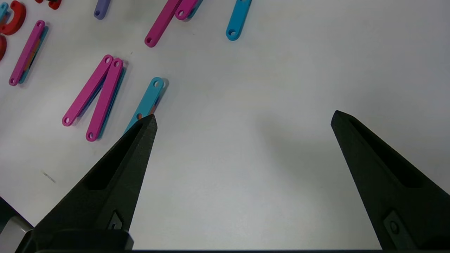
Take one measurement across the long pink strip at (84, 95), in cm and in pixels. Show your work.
True size ≈ 12.9 cm
Edge pixels: (64, 125), (111, 56)
Size in the image = √((111 - 64)² + (125 - 56)²) = 83 px
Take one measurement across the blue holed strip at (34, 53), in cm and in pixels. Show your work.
True size ≈ 11.6 cm
Edge pixels: (20, 83), (47, 26)
Size in the image = √((47 - 20)² + (83 - 26)²) = 63 px
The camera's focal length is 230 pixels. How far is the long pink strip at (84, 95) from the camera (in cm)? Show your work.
Depth = focal length · true size / size in the image = 230 · 12.9 / 83 = 35.7 cm
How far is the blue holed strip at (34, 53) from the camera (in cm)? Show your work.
Depth = focal length · true size / size in the image = 230 · 11.6 / 63 = 42.3 cm
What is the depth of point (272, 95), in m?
0.274
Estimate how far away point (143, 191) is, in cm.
29.9
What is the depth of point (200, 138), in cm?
29.0
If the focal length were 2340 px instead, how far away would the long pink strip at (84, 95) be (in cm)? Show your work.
Depth = focal length · true size / size in the image = 2340 · 12.9 / 83 = 363.7 cm
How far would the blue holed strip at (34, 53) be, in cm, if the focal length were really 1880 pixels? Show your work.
Depth = focal length · true size / size in the image = 1880 · 11.6 / 63 = 346.2 cm
